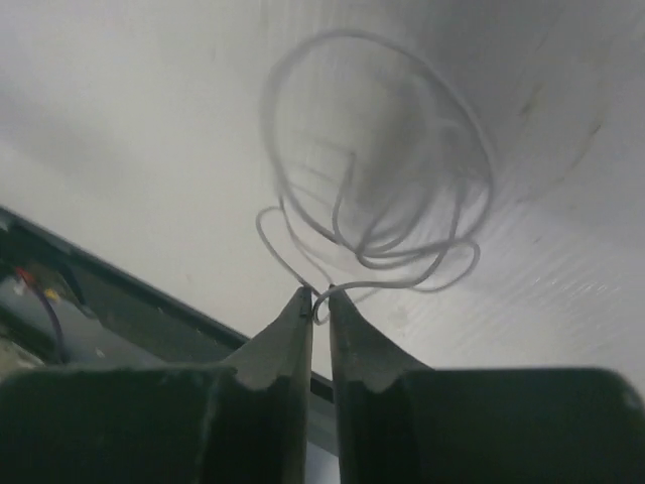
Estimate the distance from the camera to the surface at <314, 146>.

0.139 m.

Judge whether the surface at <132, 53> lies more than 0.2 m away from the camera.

No.

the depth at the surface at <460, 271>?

0.152 m.

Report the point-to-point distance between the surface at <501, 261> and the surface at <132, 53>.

0.155 m.

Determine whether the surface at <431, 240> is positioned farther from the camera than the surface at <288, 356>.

Yes.

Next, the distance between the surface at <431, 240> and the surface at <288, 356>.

0.084 m.

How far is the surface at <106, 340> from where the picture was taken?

0.481 m.

